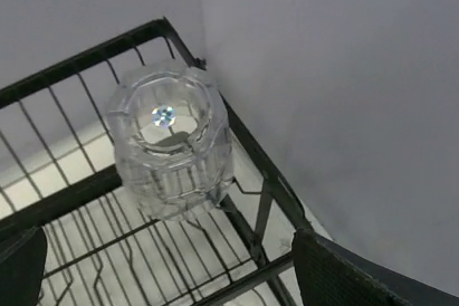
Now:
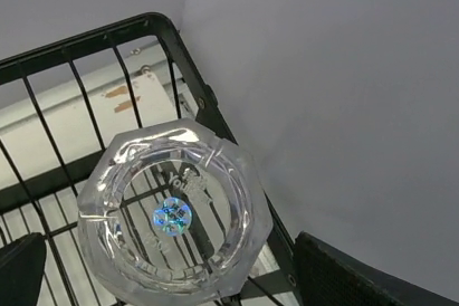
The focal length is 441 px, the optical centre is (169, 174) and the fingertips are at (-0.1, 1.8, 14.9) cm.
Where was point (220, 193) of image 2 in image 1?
[194, 101]
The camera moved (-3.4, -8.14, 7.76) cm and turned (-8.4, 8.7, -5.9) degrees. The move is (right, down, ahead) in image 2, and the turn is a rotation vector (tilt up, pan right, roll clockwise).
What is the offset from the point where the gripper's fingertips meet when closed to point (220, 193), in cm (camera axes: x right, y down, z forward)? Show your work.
Match in image 1: (194, 101)
Lens distortion: small
Corrected for the turn = (194, 101) rotated by (8.4, -8.7, 5.9) degrees = (138, 32)
Disparity in y = 32 - 193 = -161 px
Pixels from centre = 32 - 174 = -142 px
Depth = (focal length * move down - pixels from centre * move ahead) / disparity = (441 * (-8.14) - (-142) * 7.76) / (-161) = (-3589.74 - (-1101.92)) / (-161) = -2487.82 / (-161) = 15.5 cm
Right of the camera = (x - centre x) * depth / focal length = (220 - 169) * 15.5 / 441 = 1.8 cm
Down from the camera = (y - centre y) * depth / focal length = (193 - 174) * 15.5 / 441 = 0.7 cm
Offset = (right, down, depth) - fingertips = (1.8, 0.7, 15.5) - (-0.1, 1.8, 14.9) = (1.9, -1.1, 0.6) cm
Between the fingers? maybe
